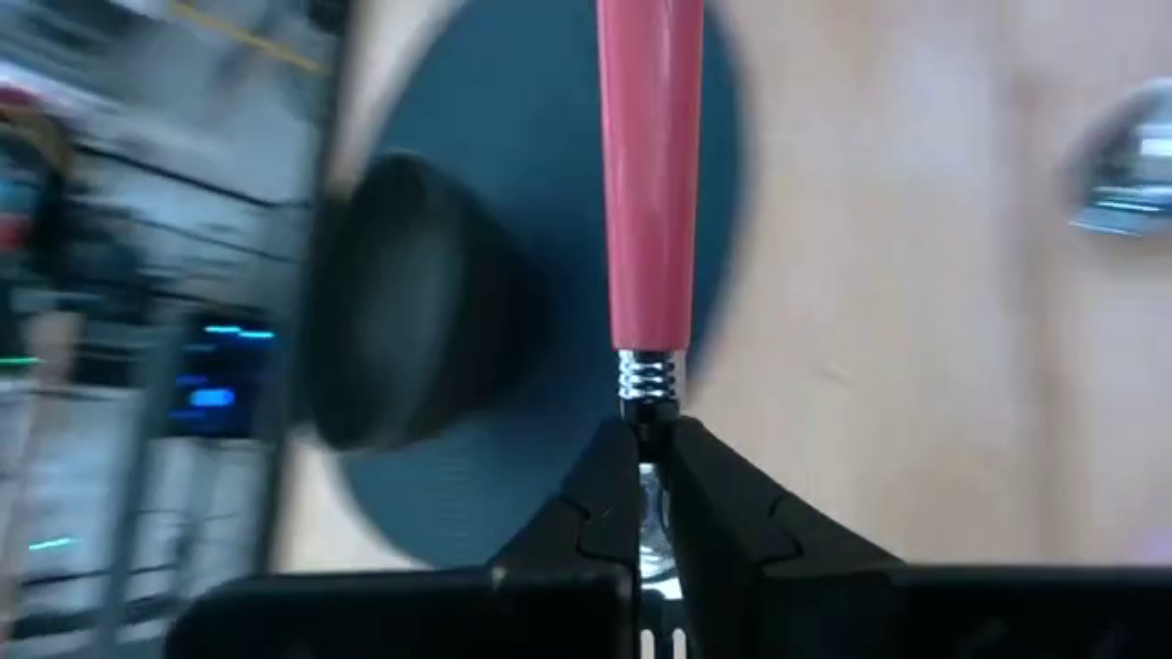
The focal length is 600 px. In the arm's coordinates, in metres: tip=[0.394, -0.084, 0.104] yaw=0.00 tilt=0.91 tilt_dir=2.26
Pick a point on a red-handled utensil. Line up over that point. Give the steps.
Red-handled utensil: at (651, 165)
Going straight down, the gripper lands at: (838, 474)
Offset right in the picture ~ 0.018 m, after correcting for the viewing angle (in raw pixels, the point is left of the landing spot)
Offset up in the picture ~ 0.040 m
Picture right, in the arm's axes = (cos(yaw), sin(yaw)) = (cos(0.00), sin(0.00)) = (1.000, 0.000)
Picture up, in the arm's axes = (-sin(yaw), cos(yaw)) = (0.000, 1.000)
Move = offset right * picture right + offset up * picture up = 0.018 * (1.000, 0.000) + 0.040 * (0.000, 1.000) = (0.018, 0.040) m
Goal = tip + move = (0.394, -0.084) + (0.018, 0.040) = (0.412, -0.044) m
Distance to move = sqrt(0.018**2 + 0.040**2) = 0.044 m
Lined up to begin with (within 0.02 m)? 0.044 >= 0.02, so no
